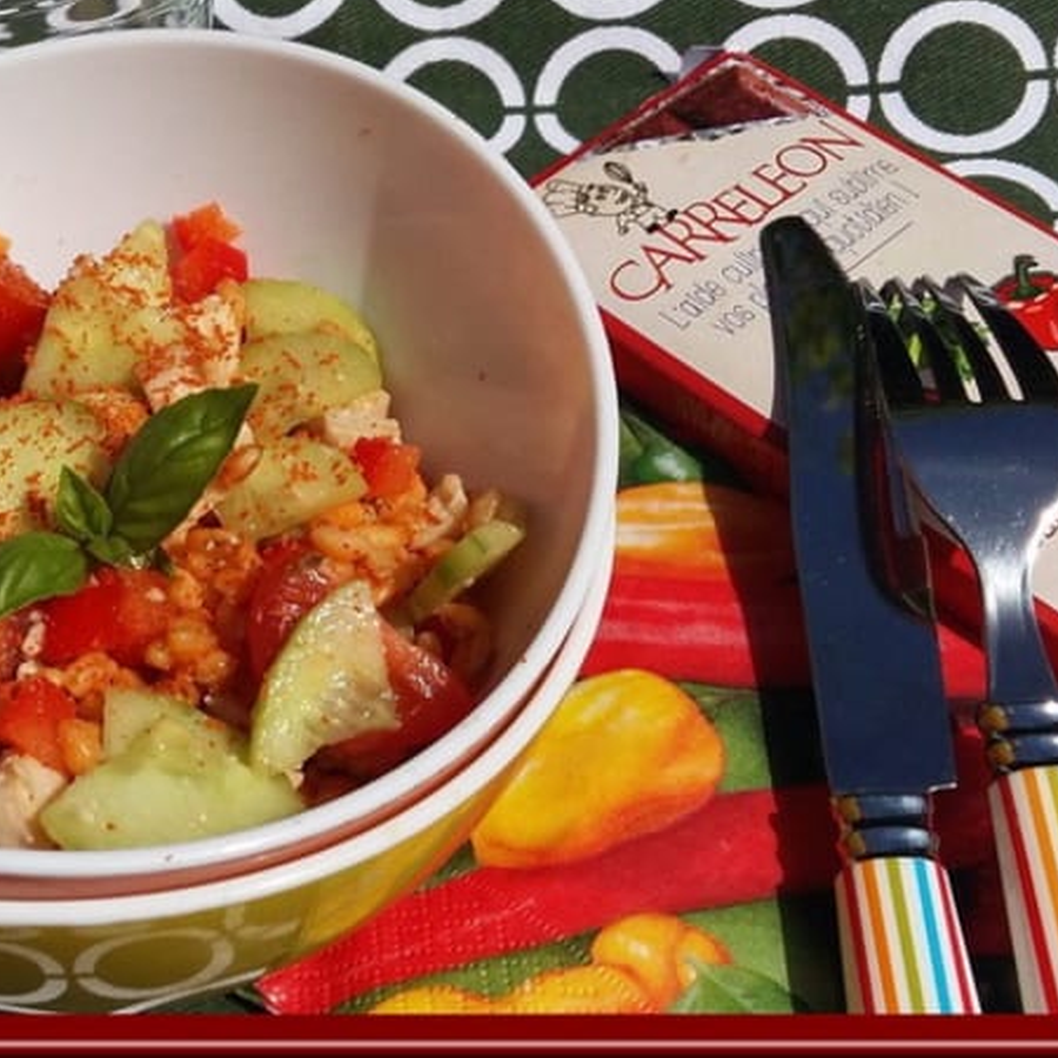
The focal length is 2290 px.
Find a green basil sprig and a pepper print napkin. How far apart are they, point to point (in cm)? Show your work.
Green basil sprig: at (106, 516), depth ≈ 36.7 cm
Pepper print napkin: at (659, 807), depth ≈ 38.9 cm
Difference across the image ≈ 10.5 cm
Depth difference = 38.9 − 36.7 = 2.2 cm
Total distance = √(difference across the image² + depth difference²) = √(10.5² + 2.2²) = 10.7 cm
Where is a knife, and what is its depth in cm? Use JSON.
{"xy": [866, 640], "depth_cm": 39.6}
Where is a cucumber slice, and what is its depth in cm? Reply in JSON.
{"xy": [165, 781], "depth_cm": 33.5}
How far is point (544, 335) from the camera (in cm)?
38.1
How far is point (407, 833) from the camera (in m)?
0.323
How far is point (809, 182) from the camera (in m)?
0.463
